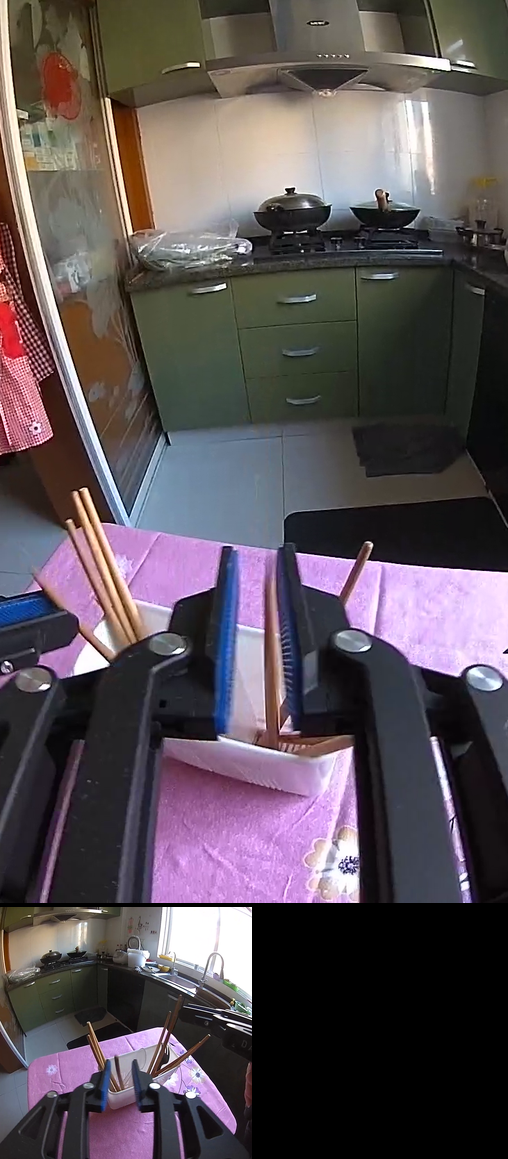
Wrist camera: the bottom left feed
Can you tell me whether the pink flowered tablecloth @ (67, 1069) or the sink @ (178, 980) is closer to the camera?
pink flowered tablecloth
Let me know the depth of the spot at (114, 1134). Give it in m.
0.212
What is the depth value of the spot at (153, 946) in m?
1.282
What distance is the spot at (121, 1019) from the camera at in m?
1.597
